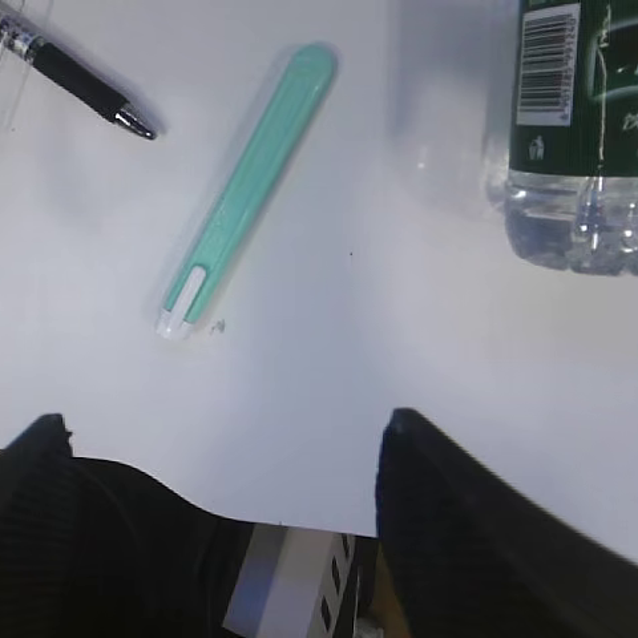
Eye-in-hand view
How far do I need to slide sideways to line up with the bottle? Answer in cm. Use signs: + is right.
10.1

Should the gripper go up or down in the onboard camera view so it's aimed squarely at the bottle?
up

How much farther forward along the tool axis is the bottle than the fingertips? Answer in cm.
7.6

